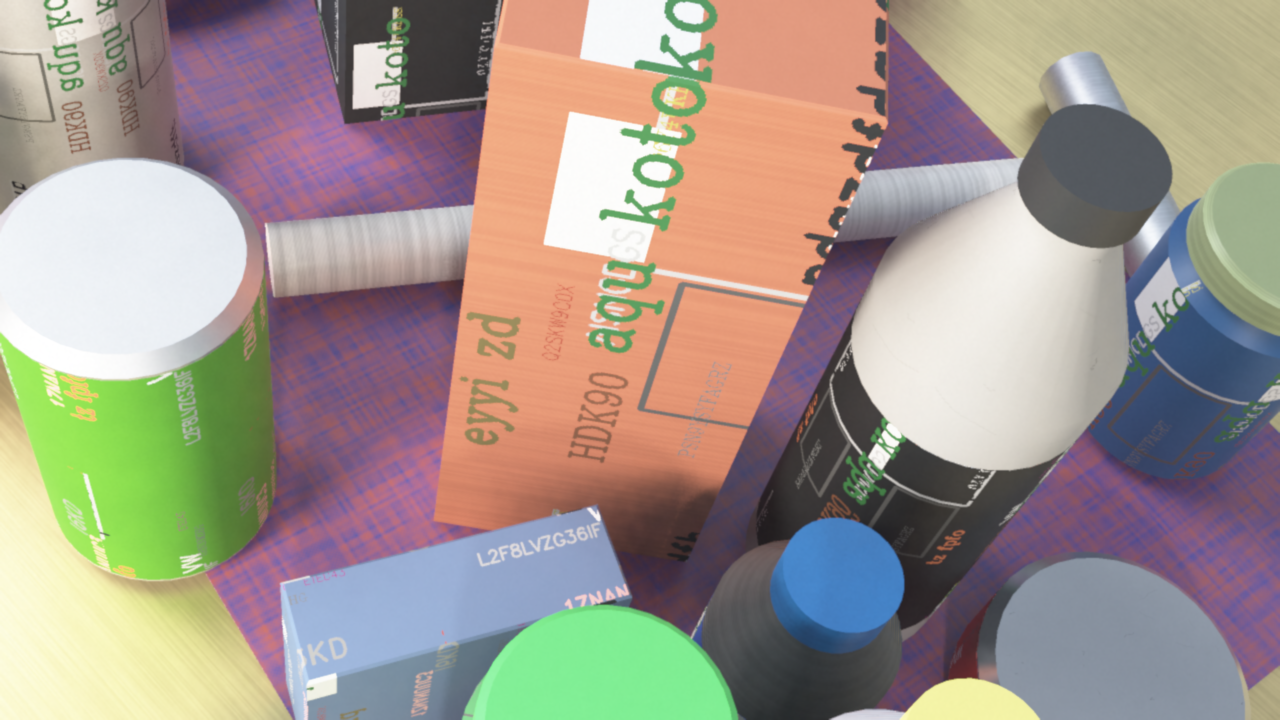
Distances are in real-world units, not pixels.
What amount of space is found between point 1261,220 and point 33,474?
0.381 meters

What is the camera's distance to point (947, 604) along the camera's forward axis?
497 mm

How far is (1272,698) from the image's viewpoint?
499 mm

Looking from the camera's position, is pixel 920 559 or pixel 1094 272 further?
pixel 920 559

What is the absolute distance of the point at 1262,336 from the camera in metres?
0.465

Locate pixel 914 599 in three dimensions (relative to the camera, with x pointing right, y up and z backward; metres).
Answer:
(0.080, -0.070, -0.450)

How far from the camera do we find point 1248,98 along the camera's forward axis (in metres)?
0.651

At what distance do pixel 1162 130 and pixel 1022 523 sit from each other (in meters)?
0.207

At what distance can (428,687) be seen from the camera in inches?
15.98

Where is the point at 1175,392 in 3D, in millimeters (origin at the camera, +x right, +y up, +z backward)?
(172, -10, -495)

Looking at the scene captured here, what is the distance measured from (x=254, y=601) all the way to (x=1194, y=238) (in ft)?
1.000

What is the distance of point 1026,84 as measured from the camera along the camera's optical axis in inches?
24.92

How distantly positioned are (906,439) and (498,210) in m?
0.117

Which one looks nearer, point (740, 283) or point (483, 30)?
point (740, 283)

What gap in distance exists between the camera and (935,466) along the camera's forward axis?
38.5cm

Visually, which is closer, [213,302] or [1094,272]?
[1094,272]

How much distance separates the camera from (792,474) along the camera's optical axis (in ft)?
1.457
